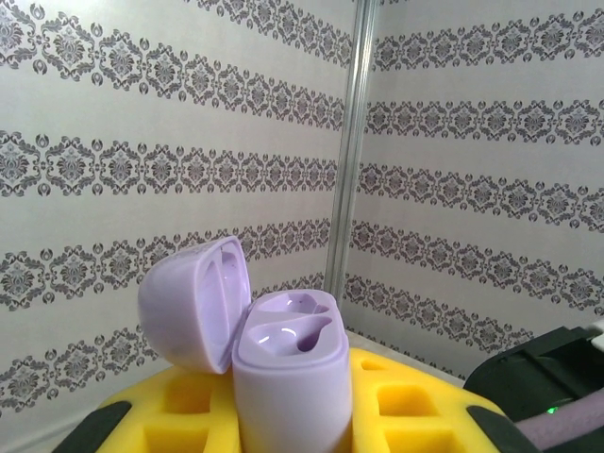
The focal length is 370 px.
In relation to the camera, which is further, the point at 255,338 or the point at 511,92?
the point at 511,92

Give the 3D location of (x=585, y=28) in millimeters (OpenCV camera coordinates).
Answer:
(455, -315, 577)

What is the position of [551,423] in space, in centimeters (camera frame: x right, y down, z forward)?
(9.8, 7.4, 14.0)

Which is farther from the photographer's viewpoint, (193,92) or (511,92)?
(511,92)

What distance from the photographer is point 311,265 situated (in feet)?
2.853

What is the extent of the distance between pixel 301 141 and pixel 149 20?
0.354 meters

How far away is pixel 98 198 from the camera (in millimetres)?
478

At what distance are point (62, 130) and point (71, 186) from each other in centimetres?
6.6

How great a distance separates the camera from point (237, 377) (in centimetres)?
6.1

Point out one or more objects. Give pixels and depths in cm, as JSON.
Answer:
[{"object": "purple charging case", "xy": [288, 372], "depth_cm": 5.7}, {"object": "lid", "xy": [193, 302], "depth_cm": 6.1}]

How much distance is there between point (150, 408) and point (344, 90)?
85.2cm

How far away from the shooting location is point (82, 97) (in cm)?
44.2

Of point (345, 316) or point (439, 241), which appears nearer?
point (439, 241)

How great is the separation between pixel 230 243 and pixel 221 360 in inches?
1.14

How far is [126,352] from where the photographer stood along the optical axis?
0.550 m

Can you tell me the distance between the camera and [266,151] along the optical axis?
687 millimetres

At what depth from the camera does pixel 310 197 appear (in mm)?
816

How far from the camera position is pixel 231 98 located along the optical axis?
60.6 centimetres
